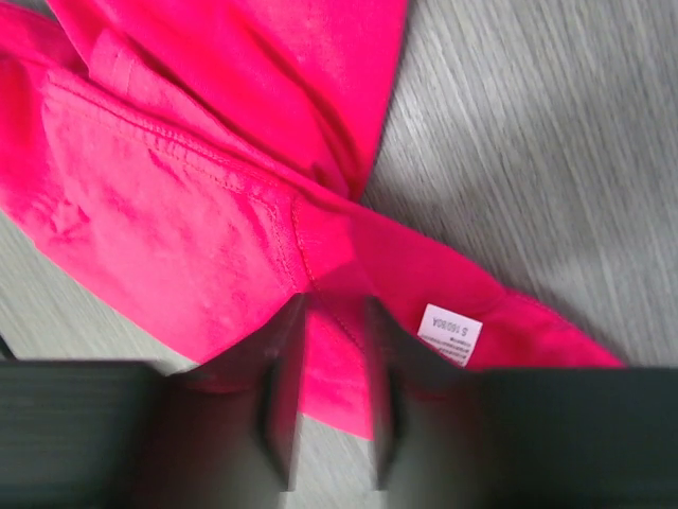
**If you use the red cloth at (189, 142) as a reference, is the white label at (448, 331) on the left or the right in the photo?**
Right.

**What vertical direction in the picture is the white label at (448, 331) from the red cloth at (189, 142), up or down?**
Down.

